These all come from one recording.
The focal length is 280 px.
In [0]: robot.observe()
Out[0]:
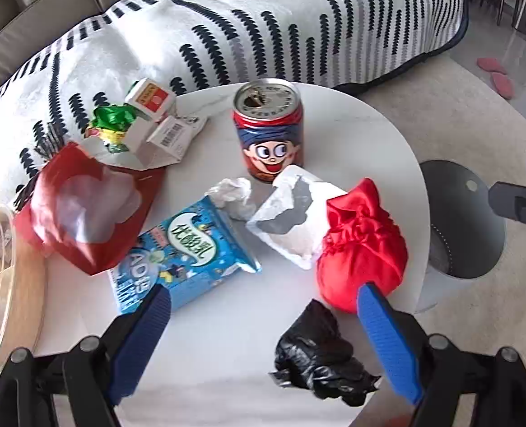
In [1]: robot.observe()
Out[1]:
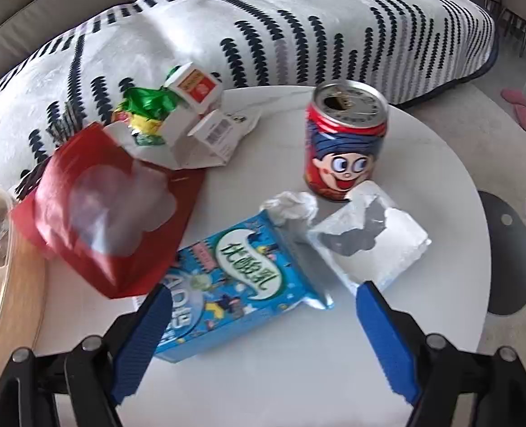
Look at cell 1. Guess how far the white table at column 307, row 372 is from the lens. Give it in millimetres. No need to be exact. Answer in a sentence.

The white table at column 307, row 372 sits about 173 millimeters away.

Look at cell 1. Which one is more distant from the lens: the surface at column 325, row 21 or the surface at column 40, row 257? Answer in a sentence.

The surface at column 325, row 21 lies farther out.

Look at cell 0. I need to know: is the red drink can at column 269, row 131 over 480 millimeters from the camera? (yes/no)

No

